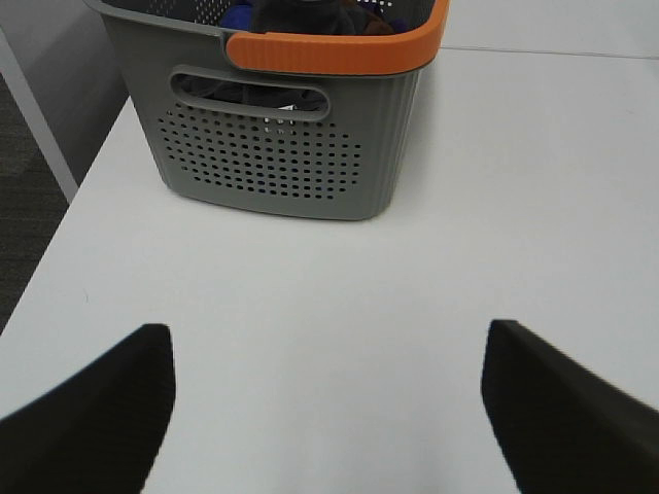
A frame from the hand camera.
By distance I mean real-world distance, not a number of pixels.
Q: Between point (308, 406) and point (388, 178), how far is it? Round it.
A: 20 centimetres.
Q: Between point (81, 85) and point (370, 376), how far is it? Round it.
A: 52 centimetres.
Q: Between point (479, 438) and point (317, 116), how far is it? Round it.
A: 25 centimetres.
